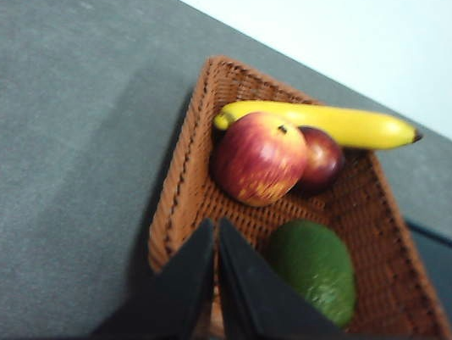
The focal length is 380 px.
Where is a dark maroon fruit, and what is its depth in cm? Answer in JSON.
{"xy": [324, 157], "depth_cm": 33.3}
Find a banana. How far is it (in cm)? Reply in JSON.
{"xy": [320, 124], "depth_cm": 37.8}
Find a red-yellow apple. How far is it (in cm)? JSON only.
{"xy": [260, 157], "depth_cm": 28.2}
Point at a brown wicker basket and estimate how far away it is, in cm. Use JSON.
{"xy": [180, 175], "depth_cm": 23.0}
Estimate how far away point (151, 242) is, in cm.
18.8
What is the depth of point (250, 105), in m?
0.368
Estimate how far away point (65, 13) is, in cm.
44.8
